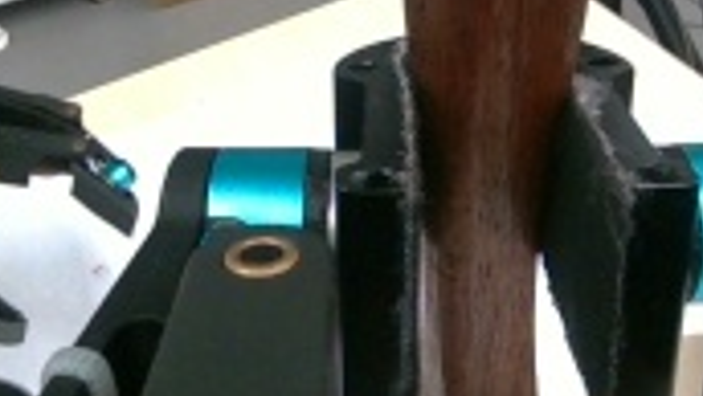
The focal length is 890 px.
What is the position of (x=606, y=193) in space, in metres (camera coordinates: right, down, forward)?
(0.024, -0.001, 0.082)

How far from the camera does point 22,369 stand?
1.702 ft

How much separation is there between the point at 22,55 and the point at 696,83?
66.20 inches

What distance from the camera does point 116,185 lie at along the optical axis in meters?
0.456

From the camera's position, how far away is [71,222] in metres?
0.601

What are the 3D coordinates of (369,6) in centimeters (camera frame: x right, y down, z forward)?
(1.6, -16.8, 76.0)

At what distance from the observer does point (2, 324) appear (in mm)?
401

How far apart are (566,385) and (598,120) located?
0.390 m

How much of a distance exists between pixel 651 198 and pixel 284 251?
3.2cm

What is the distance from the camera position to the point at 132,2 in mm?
2077

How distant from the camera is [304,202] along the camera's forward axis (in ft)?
0.275

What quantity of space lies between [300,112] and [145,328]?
0.581 metres

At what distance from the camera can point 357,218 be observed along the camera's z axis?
79mm

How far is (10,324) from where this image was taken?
403mm

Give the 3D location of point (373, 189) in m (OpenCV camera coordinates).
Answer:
(0.002, -0.001, 0.079)

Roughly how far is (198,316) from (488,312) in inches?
1.94

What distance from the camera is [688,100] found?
2.007 ft
